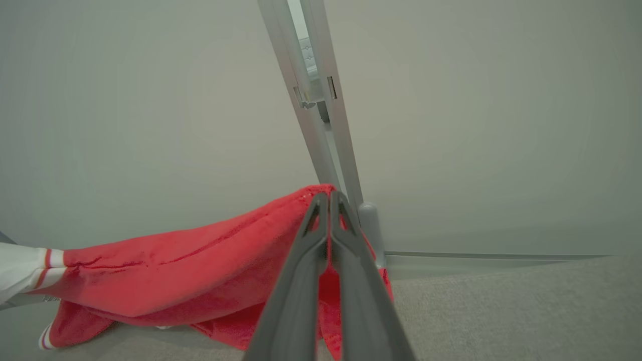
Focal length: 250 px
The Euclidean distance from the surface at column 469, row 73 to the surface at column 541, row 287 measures 29.1 cm.
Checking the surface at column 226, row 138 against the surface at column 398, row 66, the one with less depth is the surface at column 398, row 66.
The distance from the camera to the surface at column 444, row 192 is 48.6 cm.
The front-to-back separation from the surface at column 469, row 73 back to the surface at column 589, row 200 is 9.3 cm.
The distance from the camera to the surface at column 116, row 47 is 37.4 cm.
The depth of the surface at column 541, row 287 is 21.5 cm.
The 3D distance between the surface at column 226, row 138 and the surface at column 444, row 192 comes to 42.8 cm.
